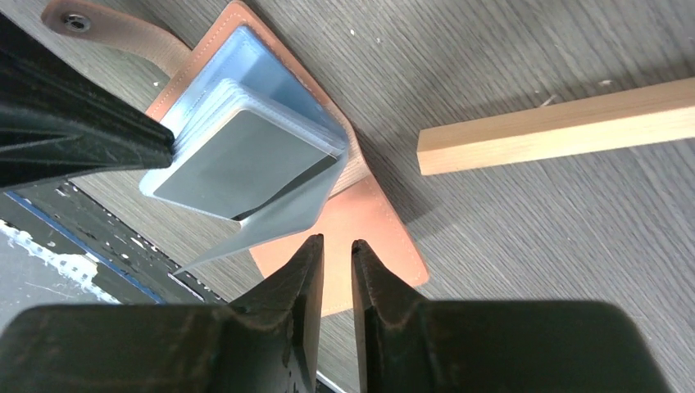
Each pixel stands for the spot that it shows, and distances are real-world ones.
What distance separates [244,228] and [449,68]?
144 mm

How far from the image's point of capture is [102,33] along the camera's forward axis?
15.5 centimetres

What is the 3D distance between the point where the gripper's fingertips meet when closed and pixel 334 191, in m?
0.046

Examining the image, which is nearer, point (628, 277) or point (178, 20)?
point (178, 20)

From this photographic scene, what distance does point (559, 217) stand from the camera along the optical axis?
0.582ft

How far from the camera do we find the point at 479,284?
217mm

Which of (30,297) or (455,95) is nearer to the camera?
(455,95)

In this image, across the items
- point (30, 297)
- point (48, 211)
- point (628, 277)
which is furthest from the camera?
point (30, 297)

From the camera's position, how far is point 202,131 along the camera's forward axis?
0.146 meters

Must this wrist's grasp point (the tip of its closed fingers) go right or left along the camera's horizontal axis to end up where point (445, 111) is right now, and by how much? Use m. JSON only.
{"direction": "right", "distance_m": 0.049}

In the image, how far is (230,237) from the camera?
0.753 feet

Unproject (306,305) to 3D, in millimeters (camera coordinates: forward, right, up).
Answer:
(97, -10, -29)

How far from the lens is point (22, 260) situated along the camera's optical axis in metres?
0.337

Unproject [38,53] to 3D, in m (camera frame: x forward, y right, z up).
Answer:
(0.121, -0.105, 0.051)

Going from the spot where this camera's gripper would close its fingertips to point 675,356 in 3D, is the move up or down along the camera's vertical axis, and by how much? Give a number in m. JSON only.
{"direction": "down", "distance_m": 0.076}

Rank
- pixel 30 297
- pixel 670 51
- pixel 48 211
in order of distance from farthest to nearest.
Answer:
pixel 30 297
pixel 48 211
pixel 670 51

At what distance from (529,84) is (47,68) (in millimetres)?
181

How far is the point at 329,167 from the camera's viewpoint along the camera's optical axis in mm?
179

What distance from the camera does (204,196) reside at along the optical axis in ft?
0.611

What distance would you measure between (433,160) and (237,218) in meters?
0.124

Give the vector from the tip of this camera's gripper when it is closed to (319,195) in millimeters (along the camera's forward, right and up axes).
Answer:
(24, -9, 21)

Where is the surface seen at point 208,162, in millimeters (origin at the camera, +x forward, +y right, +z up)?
(161, -61, 18)

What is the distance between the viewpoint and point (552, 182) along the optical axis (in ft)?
0.550

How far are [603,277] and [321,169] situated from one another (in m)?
0.164

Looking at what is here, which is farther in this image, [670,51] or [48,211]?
[48,211]

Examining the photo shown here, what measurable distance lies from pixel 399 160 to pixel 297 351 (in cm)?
12.2

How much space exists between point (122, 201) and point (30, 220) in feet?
0.351
